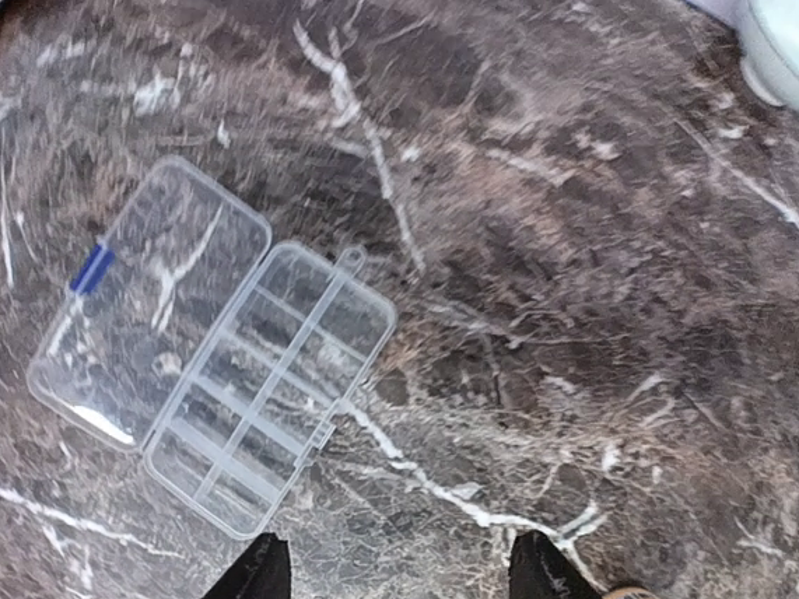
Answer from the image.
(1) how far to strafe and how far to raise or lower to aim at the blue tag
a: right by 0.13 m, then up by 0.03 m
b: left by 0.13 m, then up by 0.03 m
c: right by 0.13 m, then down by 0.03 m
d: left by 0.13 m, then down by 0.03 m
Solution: b
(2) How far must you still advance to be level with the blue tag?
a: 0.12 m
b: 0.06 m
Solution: a
